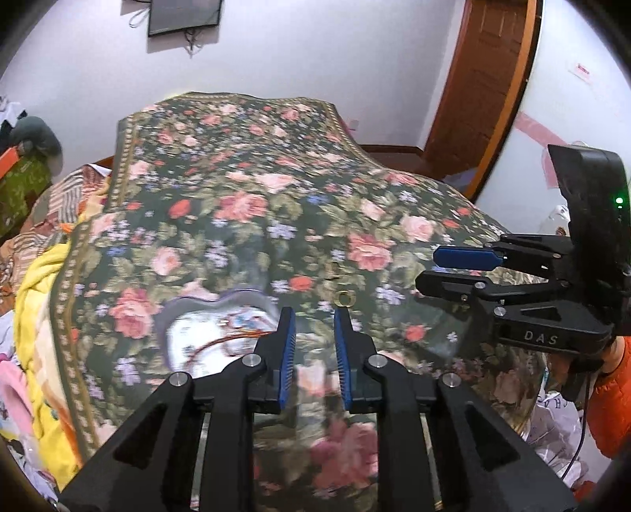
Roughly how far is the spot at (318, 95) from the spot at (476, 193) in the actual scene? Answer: approximately 1206 mm
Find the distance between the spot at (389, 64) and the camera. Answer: approximately 1363 mm
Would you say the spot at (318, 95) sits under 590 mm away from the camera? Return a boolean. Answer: false
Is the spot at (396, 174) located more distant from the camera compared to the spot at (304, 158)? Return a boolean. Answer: false
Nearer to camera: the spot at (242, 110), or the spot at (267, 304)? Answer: the spot at (267, 304)
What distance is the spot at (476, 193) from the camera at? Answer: approximately 1140 mm
